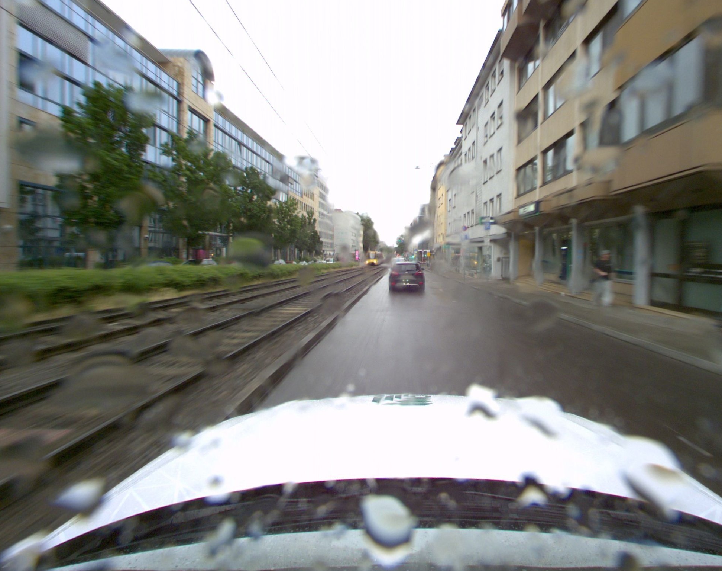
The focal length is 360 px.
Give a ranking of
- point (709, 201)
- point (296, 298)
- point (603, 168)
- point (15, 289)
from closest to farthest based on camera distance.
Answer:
point (709, 201), point (15, 289), point (603, 168), point (296, 298)

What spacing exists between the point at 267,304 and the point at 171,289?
416cm

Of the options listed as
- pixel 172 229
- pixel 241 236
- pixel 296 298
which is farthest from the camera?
pixel 241 236

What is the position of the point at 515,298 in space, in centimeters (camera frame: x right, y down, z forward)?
(560, 46, 1251)

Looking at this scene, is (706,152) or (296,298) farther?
(296,298)

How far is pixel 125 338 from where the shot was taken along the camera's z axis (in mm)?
7519

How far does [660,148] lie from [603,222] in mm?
6037

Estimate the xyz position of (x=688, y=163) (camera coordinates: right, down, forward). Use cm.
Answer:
(616, -225, 603)

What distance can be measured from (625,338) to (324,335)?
5.70 metres

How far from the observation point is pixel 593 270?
32.3ft

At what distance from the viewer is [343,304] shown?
12272 millimetres

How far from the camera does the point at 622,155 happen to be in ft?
26.2

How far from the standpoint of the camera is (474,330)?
24.6 ft

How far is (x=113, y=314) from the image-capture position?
10559 mm

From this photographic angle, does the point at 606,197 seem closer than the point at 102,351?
No

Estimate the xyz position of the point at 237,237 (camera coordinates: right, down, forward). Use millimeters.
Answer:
(-13319, -5316, 40852)

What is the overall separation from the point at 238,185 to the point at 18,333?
34.6m

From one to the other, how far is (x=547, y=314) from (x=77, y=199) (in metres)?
23.9

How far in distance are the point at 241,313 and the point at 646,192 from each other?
1032cm

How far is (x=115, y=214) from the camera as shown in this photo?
2139cm

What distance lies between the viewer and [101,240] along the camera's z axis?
70.9 feet

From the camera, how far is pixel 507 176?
19465 mm
